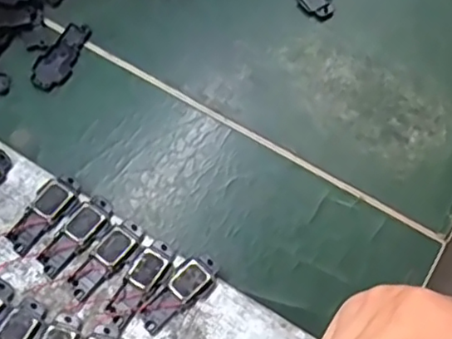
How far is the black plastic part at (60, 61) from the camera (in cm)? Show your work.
Edge pixels: (89, 28), (35, 86)
Physical size ≈ 3.9 cm
Size in the image = √((89 - 35)² + (86 - 28)²) = 79 px
Focal length ≈ 630 px
Depth = focal length × physical size / size in the image = 630 × 3.9 / 79 = 31.1 cm
